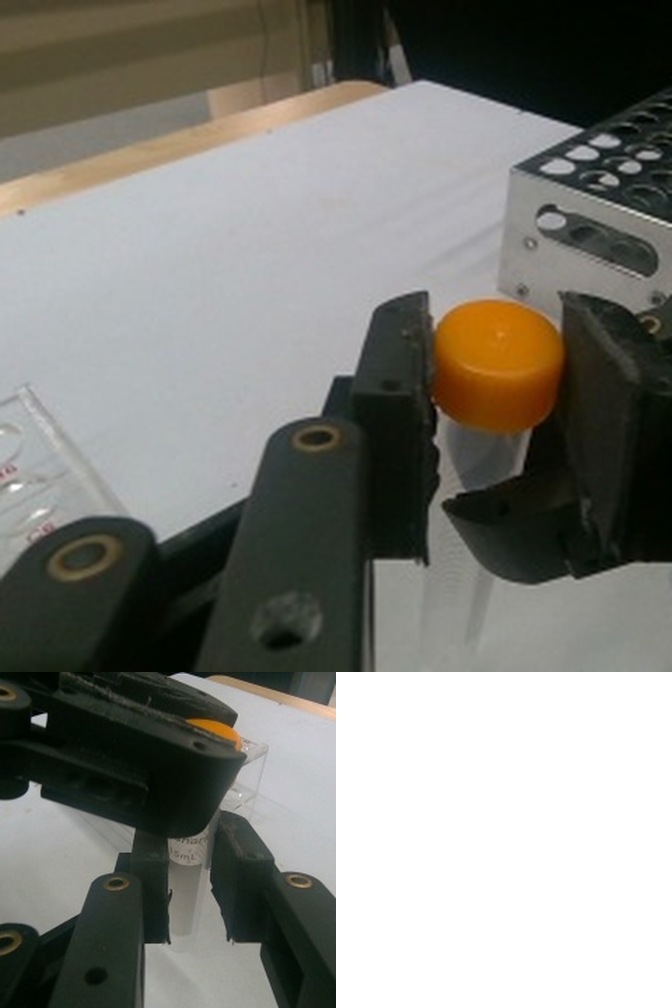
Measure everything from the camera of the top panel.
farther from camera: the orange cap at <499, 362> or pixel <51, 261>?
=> Pixel <51, 261> is further away.
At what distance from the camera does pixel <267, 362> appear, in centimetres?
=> Depth: 30.1 cm.
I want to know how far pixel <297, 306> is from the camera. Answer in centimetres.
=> Depth: 33.4 cm.
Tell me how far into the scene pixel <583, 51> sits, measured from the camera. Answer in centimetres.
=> Pixel <583, 51> sits about 107.2 cm away.
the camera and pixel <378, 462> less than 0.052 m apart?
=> nope
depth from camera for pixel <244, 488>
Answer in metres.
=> 0.245 m from the camera.
